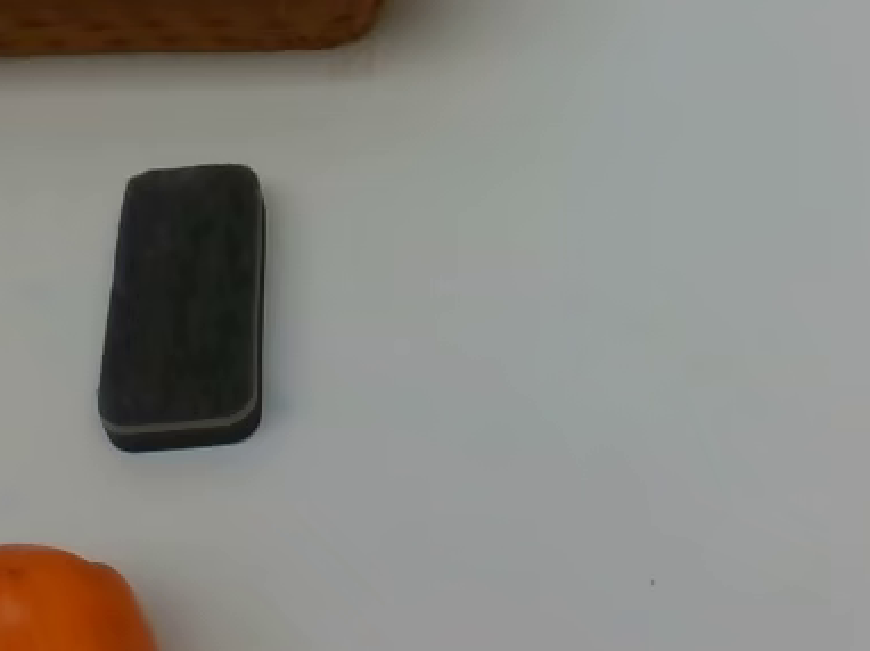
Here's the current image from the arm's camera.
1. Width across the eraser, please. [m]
Around 0.050 m.
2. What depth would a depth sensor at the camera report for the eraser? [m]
Around 0.450 m.
